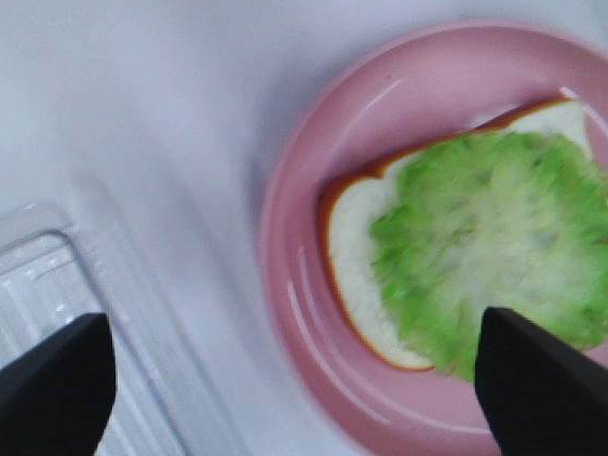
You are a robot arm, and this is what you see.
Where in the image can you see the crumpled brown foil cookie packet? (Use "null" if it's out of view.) null
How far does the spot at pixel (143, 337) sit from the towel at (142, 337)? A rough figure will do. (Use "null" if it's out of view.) null
